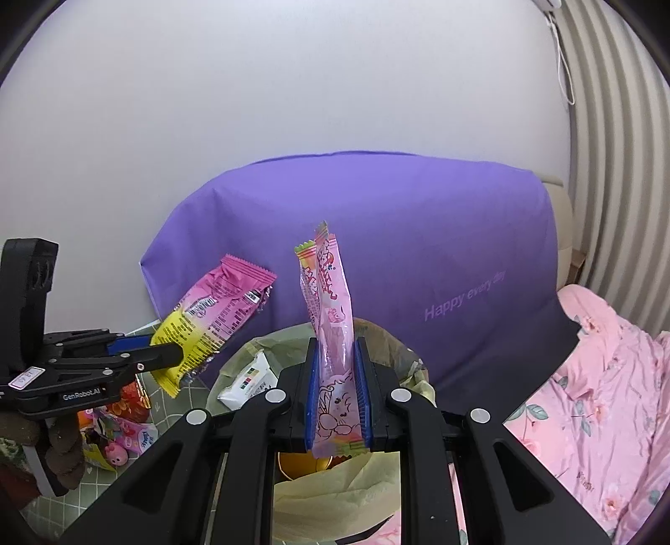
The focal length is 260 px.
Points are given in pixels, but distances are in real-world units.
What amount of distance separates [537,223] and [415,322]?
526 mm

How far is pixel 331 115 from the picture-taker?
1.294 ft

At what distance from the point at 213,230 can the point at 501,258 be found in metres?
0.597

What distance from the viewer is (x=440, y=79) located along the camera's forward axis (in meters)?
0.441

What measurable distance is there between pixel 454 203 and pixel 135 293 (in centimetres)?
61.2

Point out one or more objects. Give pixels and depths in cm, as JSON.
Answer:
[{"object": "pink wrapper", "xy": [330, 318], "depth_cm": 11.5}]

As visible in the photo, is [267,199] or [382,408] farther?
[267,199]

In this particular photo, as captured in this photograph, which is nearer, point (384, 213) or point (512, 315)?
point (384, 213)

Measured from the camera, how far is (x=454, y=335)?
1.660 ft

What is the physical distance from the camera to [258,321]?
1.153 feet

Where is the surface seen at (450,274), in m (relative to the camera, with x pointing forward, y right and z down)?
(0.448, 0.213, -0.012)

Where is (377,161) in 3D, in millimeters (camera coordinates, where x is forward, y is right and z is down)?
(422, 75, -212)

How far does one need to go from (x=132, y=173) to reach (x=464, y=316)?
67.9 cm

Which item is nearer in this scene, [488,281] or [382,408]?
[382,408]

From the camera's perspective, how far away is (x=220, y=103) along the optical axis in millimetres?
308

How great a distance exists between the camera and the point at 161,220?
13.54 inches

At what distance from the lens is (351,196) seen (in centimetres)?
36.5

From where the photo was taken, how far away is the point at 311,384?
0.088m
